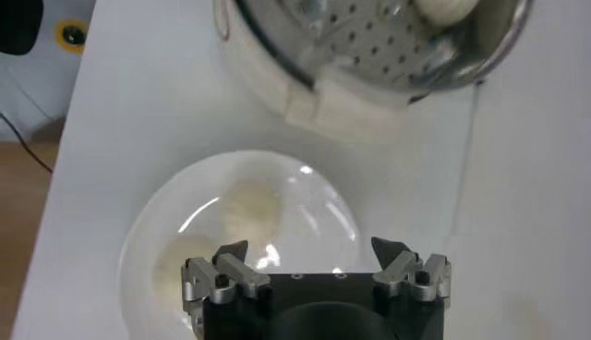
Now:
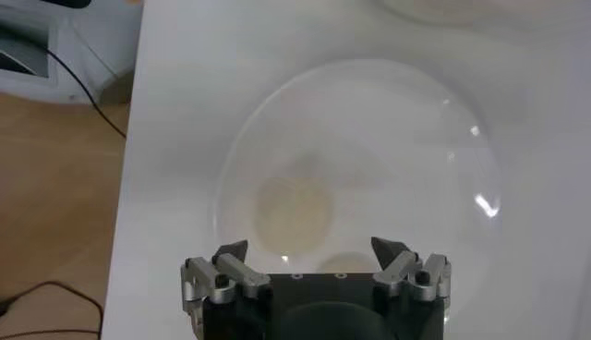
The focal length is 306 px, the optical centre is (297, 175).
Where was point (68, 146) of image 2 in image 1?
out of view
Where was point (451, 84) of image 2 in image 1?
[325, 166]
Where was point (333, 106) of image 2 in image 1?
[226, 184]
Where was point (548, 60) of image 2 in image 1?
[401, 149]
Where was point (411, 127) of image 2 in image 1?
[291, 200]
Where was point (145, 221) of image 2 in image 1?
[52, 277]
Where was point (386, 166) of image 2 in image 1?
[271, 230]
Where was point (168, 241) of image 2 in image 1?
[73, 295]
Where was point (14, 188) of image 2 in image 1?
out of view
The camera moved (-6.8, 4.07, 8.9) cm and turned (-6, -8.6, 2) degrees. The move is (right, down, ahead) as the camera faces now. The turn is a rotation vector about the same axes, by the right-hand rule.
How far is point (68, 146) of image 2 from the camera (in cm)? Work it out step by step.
Match in image 1: out of view, so can't triangulate
Estimated depth ≈ 96.0 cm
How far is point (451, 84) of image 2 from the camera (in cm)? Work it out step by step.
Match in image 1: (325, 166)
Lens distortion: small
With the camera's turn undone = (325, 166) rotated by (6, 8.6, -2) degrees = (372, 131)
Shift in x = 372 − 451 = -79 px
Pixels from centre = 372 − 297 = 75 px
Depth = (focal length × move right − pixels from centre × move ahead) / shift = (306 × (-6.8) − 75 × 8.9) / (-79) = (-2080.8 − 667.5) / (-79) = -2748.3 / (-79) = 34.8 cm
